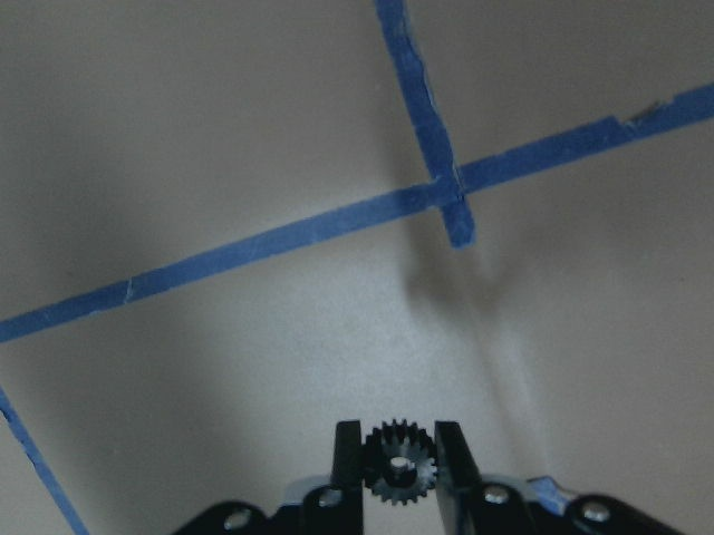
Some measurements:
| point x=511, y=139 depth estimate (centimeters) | 16.8 |
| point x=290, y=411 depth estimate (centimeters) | 22.3 |
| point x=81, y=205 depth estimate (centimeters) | 21.1 |
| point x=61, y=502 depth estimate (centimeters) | 27.5 |
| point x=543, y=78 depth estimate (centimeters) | 16.0 |
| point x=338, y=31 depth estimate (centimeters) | 16.8 |
